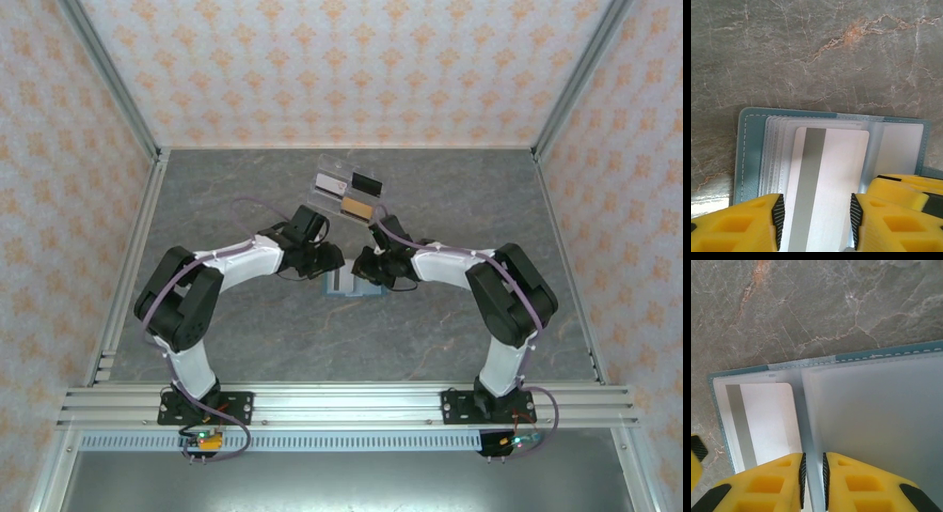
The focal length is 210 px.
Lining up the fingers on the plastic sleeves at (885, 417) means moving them 0.03 metres right and 0.03 metres up.
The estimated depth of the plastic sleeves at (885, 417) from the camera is 0.08 metres.
